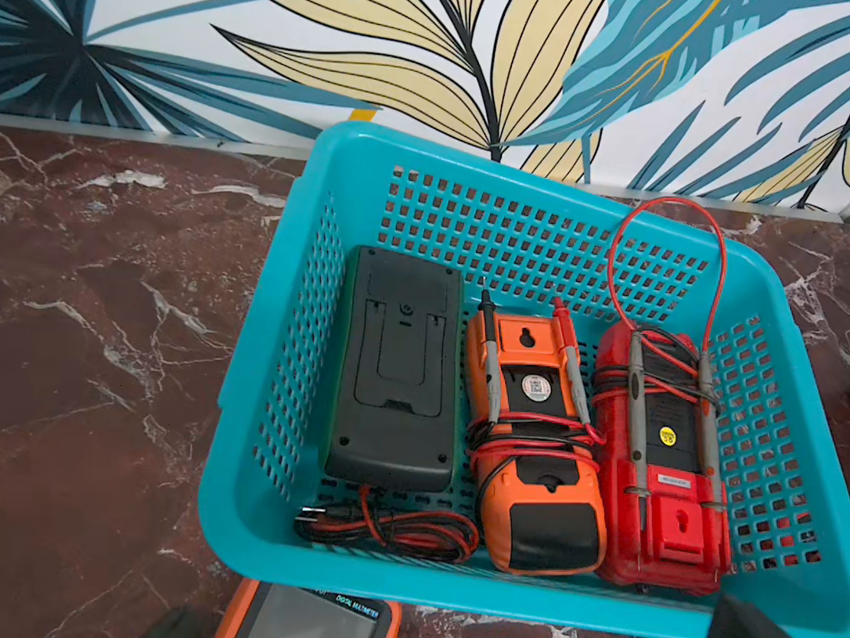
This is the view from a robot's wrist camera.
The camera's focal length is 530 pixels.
Would advancing the gripper 50 cm along its pointing direction carry the fingertips beyond the point level with the orange multimeter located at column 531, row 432? Return a boolean.
True
From the orange multimeter, is the gripper toward the left or right edge of the image?
left
